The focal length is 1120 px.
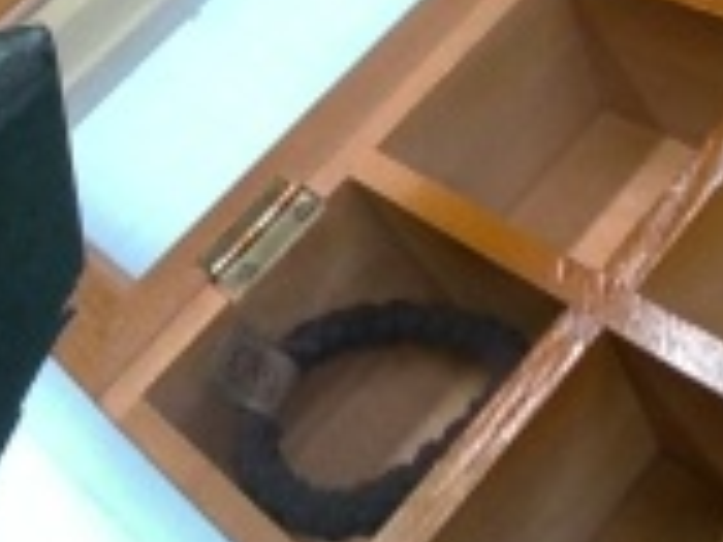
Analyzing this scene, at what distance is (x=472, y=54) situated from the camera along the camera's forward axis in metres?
0.232

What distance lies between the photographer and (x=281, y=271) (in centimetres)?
22.5

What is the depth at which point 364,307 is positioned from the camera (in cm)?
23.9

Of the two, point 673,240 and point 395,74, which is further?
point 395,74

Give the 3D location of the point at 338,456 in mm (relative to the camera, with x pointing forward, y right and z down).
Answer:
(240, -4, 38)

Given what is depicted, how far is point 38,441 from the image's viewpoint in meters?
0.286

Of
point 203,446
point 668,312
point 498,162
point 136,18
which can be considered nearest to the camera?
point 668,312

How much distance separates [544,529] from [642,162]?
9.4cm

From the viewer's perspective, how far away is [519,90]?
24.4 cm

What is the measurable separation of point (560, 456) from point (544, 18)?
0.099 metres

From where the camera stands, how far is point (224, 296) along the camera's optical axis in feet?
0.731

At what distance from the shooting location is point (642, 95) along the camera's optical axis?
248 millimetres

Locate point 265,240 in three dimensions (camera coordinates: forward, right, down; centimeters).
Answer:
(22.8, -1.9, -0.7)

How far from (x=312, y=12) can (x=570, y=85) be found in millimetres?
106

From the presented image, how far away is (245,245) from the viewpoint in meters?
0.228

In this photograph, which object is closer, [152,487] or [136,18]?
[152,487]

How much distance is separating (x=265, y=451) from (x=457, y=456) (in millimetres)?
42

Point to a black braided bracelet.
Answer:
(379, 410)
